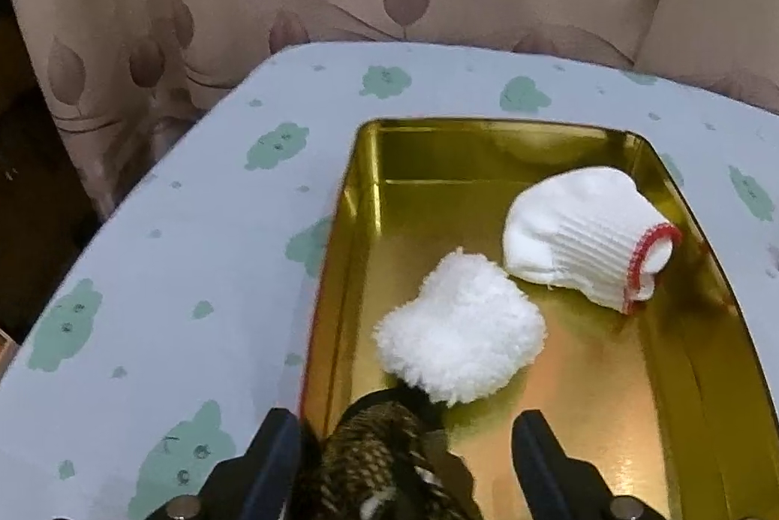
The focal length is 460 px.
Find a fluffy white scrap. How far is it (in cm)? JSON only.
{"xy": [472, 329], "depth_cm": 16.4}
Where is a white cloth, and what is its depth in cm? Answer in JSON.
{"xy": [581, 231], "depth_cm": 21.0}
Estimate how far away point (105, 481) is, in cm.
16.9
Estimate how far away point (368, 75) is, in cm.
39.7
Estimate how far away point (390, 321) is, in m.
0.184
